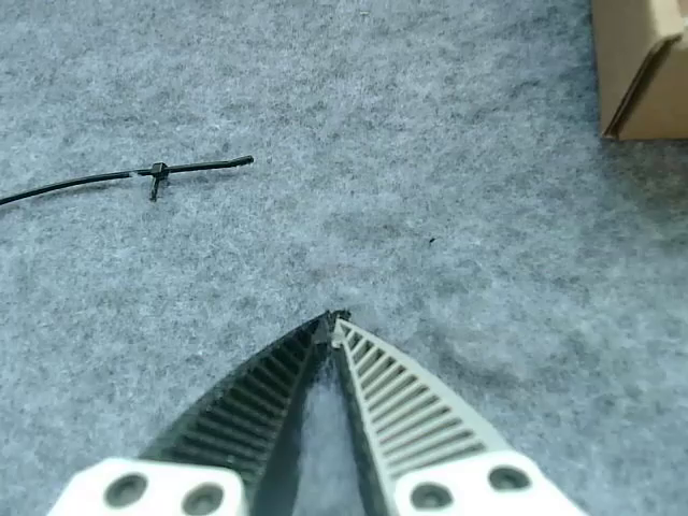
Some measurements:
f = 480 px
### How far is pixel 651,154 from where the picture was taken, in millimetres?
140 mm.

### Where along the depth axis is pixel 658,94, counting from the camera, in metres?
Roughly 0.117 m.

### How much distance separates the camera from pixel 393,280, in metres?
I'd estimate 0.145 m.

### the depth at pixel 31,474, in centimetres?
It's roughly 15.1 cm from the lens.

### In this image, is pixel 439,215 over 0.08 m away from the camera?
yes

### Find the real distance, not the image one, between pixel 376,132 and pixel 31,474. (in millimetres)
approx 154 mm

